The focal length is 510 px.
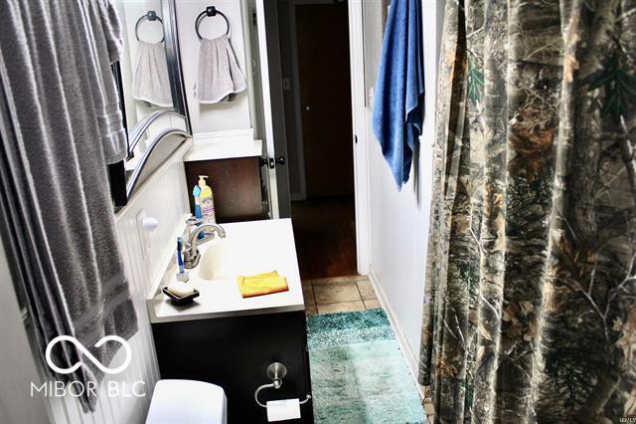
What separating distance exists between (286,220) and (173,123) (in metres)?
0.60

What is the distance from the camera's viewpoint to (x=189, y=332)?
1.50 m

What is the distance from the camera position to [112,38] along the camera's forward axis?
1045 mm

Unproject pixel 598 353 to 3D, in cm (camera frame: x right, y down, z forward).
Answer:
(50, 25, 92)

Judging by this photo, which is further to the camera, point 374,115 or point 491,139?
point 374,115

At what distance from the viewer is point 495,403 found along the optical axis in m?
1.08

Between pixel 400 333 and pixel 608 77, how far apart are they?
187 centimetres

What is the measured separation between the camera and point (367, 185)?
10.0 feet

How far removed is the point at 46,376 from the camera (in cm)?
84

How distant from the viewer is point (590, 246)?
34.2 inches

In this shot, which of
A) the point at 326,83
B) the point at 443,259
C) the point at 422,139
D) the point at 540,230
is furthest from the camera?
the point at 326,83

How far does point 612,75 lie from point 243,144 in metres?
1.88

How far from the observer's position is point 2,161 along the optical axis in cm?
68

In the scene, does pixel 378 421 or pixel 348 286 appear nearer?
pixel 378 421

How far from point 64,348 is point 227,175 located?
4.88 ft

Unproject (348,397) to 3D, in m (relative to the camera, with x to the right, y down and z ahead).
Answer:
(0.13, 0.78, 2.15)

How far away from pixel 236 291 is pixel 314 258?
2.03m

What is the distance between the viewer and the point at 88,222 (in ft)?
2.86

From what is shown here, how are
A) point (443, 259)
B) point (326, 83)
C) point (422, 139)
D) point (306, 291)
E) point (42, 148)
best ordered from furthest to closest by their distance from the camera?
point (326, 83), point (306, 291), point (422, 139), point (443, 259), point (42, 148)

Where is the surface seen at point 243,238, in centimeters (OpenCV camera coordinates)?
(-29, 10, 203)

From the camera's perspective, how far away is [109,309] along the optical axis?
0.98 metres

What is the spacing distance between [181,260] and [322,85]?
3.26m

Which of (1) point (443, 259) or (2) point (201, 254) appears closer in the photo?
(1) point (443, 259)
